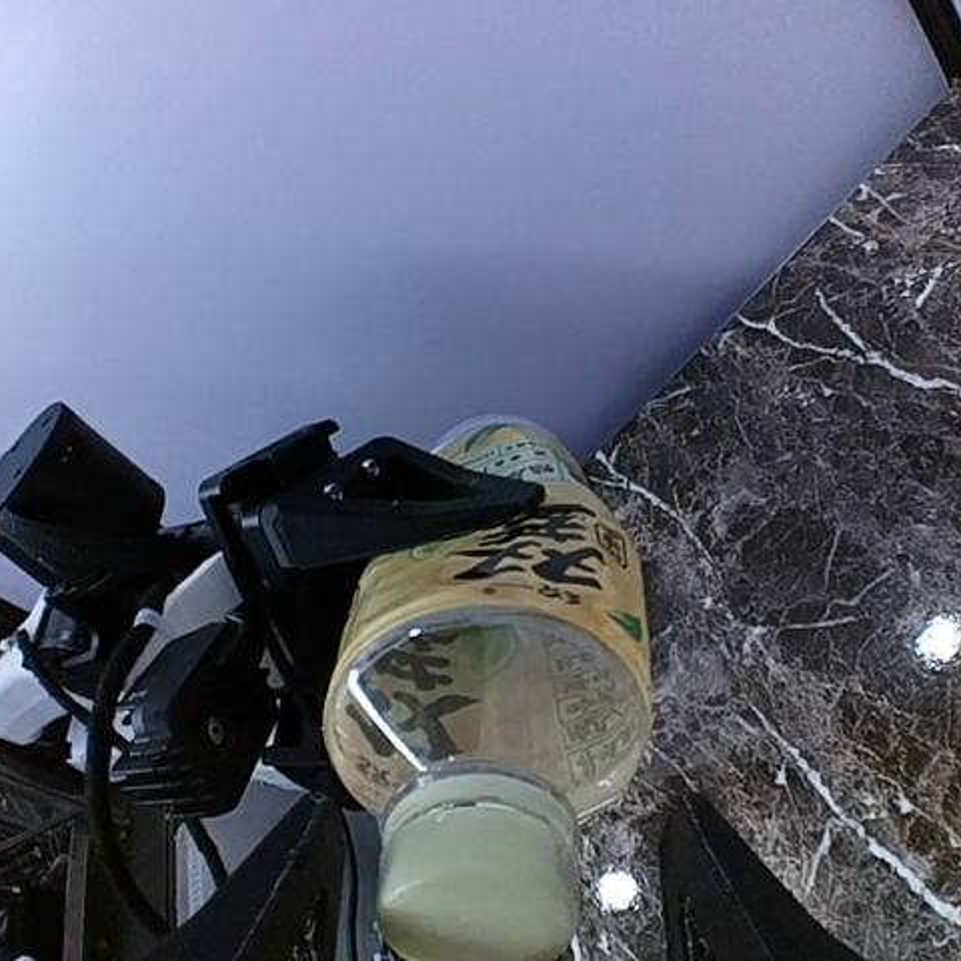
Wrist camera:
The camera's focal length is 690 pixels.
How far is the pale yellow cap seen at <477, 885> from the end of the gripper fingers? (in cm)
about 1.5 cm

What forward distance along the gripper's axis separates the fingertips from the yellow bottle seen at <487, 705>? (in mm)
about 26 mm

